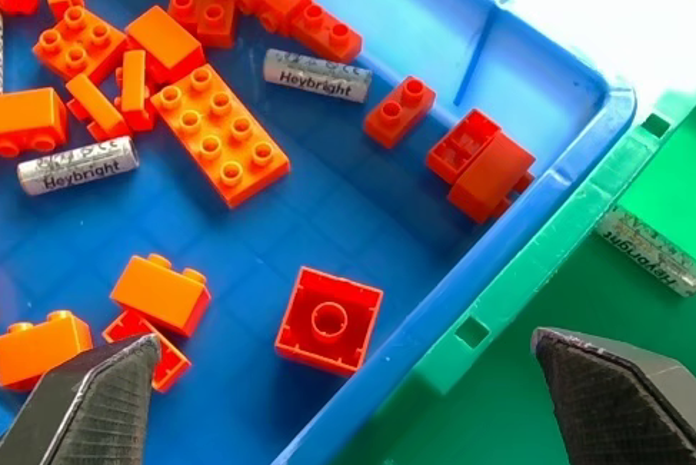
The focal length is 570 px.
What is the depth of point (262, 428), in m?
0.198
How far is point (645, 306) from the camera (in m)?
0.216
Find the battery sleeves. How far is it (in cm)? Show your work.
Pixel: (317, 76)
Edge pixels: (263, 64), (367, 87)
Size in pixels = sqrt((367 - 263)**2 + (87 - 64)**2) = 107 px
True size ~ 4.6 cm
Depth = focal length * true size / size in pixels = 570 * 4.6 / 107 = 24.5 cm
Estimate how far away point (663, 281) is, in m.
0.214
